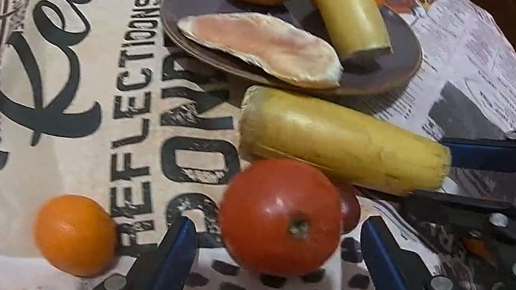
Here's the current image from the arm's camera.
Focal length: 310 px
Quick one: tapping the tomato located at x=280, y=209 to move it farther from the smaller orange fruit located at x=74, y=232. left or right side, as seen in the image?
left
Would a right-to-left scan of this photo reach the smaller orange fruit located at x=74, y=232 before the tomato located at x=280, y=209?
no
